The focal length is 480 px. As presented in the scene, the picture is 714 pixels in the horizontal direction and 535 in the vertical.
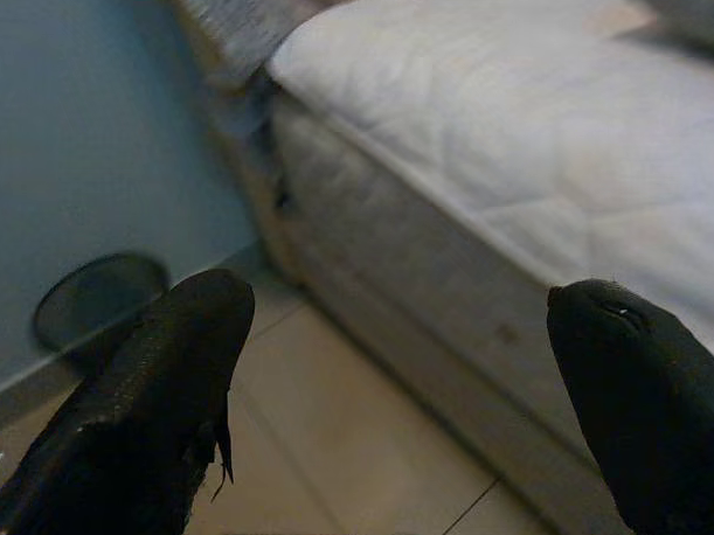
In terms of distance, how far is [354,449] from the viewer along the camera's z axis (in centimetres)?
82.3

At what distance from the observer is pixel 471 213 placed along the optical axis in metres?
0.39

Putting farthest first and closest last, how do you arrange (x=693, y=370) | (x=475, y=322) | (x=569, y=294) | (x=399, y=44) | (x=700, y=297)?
(x=399, y=44) > (x=475, y=322) > (x=700, y=297) > (x=569, y=294) > (x=693, y=370)

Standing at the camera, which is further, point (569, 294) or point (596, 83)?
point (596, 83)

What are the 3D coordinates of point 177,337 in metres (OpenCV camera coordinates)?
(-0.026, 0.010, 0.070)

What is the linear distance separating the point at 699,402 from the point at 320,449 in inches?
32.78

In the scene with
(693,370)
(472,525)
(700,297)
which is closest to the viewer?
(693,370)

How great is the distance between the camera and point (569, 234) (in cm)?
34.5

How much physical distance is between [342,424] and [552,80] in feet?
2.11

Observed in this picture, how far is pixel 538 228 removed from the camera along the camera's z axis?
0.36 meters

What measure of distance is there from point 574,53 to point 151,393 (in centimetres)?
53.1

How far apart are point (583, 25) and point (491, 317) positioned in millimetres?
353

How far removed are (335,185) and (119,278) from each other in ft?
2.02

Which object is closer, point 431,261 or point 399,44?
point 431,261

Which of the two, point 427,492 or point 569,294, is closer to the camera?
point 569,294

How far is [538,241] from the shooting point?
354mm

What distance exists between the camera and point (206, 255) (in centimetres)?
94.5

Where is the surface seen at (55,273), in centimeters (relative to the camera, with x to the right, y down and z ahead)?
(-53.9, 1.2, 85.4)

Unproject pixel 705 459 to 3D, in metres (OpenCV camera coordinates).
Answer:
(0.044, 0.024, 0.060)

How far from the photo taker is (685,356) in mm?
67

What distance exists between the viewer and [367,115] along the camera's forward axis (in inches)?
18.85

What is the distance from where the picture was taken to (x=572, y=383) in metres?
0.09

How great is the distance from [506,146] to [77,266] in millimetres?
792
